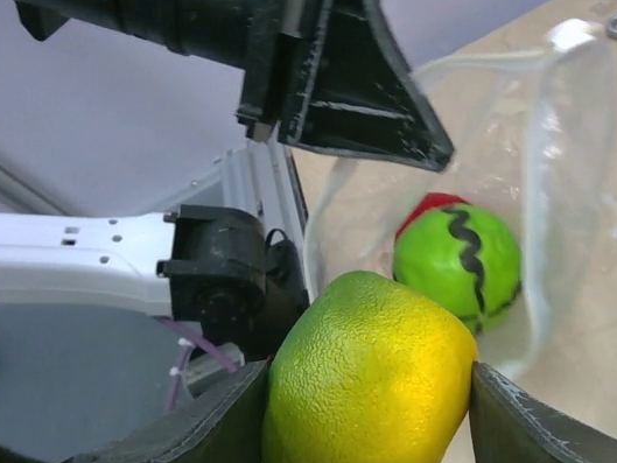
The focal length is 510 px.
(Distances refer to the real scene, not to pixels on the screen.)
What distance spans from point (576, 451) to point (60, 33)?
1.991ft

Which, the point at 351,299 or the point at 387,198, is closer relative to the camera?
the point at 351,299

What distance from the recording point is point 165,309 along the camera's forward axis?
38.0 centimetres

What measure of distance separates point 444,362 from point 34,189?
66.8cm

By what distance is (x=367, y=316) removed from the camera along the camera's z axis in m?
0.130

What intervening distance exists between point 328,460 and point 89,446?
1.588 ft

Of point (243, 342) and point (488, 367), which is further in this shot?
point (243, 342)

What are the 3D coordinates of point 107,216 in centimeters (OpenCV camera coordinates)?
(-26.7, -2.0, 72.6)

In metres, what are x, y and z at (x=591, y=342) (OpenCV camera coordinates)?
(0.205, 0.080, 0.339)

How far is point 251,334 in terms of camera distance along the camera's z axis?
40.8 cm

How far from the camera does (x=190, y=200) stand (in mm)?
678

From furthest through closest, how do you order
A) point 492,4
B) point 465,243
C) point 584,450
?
point 492,4 → point 465,243 → point 584,450

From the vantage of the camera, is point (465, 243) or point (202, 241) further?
point (202, 241)

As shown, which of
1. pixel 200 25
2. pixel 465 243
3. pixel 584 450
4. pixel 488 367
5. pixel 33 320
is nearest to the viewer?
pixel 584 450

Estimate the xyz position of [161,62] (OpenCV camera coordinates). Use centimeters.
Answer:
(-15.9, -18.6, 58.8)

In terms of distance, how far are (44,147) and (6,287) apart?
0.326 meters

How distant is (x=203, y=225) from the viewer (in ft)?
1.280

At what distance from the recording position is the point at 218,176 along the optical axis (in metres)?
0.677

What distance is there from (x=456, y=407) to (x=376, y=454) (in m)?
0.024

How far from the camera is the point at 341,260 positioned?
1.648 ft

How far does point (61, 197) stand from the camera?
692mm

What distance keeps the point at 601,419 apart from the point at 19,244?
1.327ft

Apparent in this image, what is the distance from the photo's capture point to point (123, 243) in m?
0.374
